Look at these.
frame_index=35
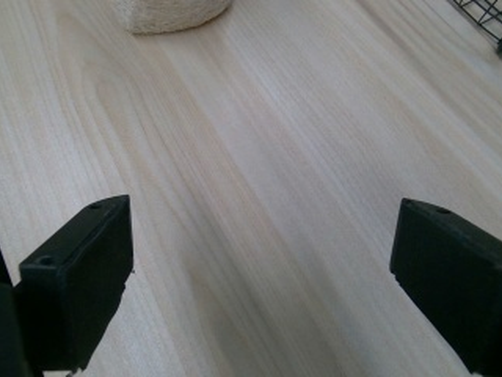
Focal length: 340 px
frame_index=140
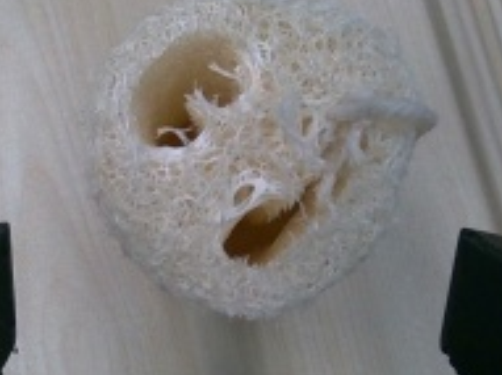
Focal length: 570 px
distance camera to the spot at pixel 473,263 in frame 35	0.071 m
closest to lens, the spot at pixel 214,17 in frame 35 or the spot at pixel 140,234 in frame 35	The spot at pixel 140,234 in frame 35
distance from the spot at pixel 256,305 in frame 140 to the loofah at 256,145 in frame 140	0.029 m
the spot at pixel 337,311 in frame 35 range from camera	0.132 m
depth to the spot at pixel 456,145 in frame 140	0.192 m
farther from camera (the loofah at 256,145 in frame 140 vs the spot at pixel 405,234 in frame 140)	The spot at pixel 405,234 in frame 140
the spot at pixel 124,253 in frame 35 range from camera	0.089 m
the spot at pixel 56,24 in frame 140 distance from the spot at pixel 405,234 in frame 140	0.133 m
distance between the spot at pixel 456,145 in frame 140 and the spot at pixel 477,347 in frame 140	0.109 m
